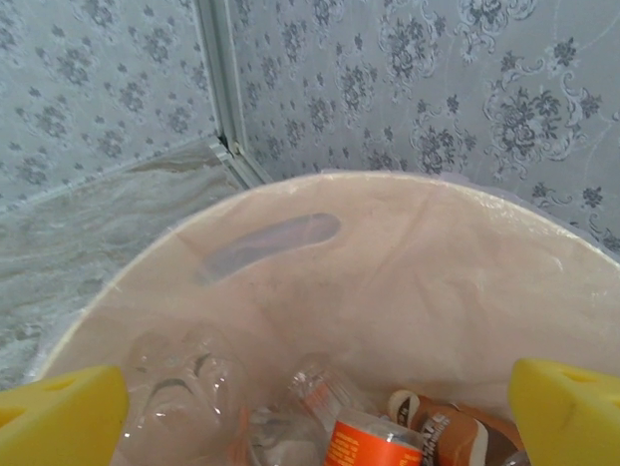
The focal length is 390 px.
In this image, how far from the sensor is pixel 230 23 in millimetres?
559

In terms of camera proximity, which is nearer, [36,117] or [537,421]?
[537,421]

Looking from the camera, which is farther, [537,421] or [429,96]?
[429,96]

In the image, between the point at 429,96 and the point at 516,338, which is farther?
the point at 429,96

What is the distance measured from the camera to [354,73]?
37.7 cm

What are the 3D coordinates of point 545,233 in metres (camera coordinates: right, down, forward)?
(0.108, 0.000, 0.177)

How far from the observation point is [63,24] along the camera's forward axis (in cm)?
48.5

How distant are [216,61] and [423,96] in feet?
1.348

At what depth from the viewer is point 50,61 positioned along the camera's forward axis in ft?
1.646

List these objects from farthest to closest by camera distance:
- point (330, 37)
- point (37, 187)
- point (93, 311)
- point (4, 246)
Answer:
point (37, 187) > point (4, 246) > point (330, 37) > point (93, 311)

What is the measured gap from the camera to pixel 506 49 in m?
0.239

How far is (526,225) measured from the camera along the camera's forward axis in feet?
0.594

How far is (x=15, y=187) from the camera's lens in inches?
22.88

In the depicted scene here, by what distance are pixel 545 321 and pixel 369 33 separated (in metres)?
0.268

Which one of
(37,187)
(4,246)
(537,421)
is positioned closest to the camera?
(537,421)

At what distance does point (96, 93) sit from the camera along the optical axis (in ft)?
1.834

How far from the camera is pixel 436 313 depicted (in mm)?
256

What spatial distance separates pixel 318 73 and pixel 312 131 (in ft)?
0.271

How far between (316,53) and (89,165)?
42.6cm

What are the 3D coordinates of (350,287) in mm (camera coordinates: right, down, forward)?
(27, 37, 264)

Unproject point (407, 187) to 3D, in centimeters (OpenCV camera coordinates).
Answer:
(5.1, -2.4, 20.3)

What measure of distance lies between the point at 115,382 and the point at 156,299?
0.310 feet

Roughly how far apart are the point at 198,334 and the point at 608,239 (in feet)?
0.822
